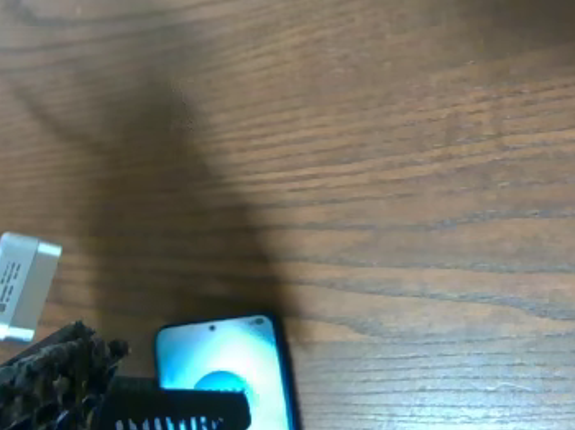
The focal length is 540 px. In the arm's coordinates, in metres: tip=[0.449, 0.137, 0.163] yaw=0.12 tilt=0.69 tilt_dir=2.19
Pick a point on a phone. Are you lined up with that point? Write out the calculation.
Phone: pixel (257, 375)
Spot straight below the gripper: (481, 292)
Error right in the image ≈ -0.116 m
Error up in the image ≈ -0.046 m
Image right, in the arm's axes = (cos(yaw), sin(yaw)) = (cos(0.12), sin(0.12)) = (0.993, 0.120)
Image up, in the arm's axes = (-sin(yaw), cos(yaw)) = (-0.120, 0.993)
Move = error right × image right + error up × image up = -0.116 × (0.993, 0.120) + (-0.046) × (-0.120, 0.993) = (-0.110, -0.060) m
New position = tip + move = (0.449, 0.137) + (-0.110, -0.060) = (0.339, 0.077) m
Distance to move = √((-0.110)² + (-0.060)²) = 0.125 m
Lined up (within 0.02 m)? 0.125 ≥ 0.02, so no
